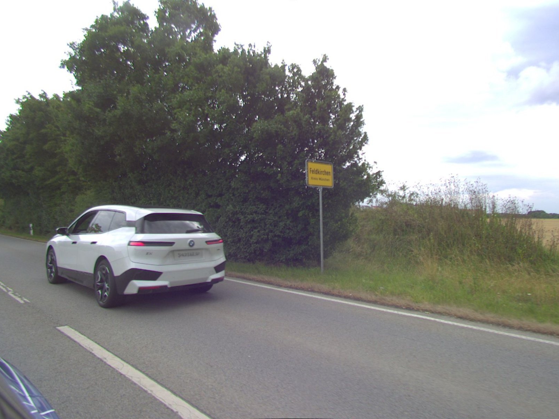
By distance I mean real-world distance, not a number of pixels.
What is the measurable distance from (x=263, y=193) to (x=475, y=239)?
7030 mm

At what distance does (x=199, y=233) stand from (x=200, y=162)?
7.90 meters

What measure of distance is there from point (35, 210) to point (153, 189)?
19.3 metres

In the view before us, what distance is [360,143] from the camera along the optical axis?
955 cm

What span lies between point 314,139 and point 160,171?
6619 millimetres

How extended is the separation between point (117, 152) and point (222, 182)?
6357 millimetres

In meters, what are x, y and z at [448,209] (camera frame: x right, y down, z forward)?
(6.35, 0.01, 12.83)

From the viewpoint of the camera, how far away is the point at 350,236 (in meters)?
10.8

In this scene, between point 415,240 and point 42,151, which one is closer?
point 415,240

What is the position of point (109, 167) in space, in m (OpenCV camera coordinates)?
(-7.39, -1.79, 15.58)

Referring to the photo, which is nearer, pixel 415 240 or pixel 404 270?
pixel 404 270

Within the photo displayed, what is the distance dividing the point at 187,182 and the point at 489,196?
1155cm

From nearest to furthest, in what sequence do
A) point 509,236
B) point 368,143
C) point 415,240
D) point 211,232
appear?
point 211,232, point 368,143, point 509,236, point 415,240

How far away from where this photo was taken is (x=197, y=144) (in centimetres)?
1153

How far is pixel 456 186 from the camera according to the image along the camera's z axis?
1340cm

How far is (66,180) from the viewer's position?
72.5ft

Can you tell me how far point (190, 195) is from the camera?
1276cm

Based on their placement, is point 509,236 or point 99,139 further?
point 99,139

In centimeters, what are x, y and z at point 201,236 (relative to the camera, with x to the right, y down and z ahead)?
(-103, 35, 473)

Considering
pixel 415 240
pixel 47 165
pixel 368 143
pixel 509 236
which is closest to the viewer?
pixel 368 143

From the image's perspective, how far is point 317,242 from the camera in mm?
10408

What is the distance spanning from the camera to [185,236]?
183 inches

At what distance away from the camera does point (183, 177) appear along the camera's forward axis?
13.0 metres
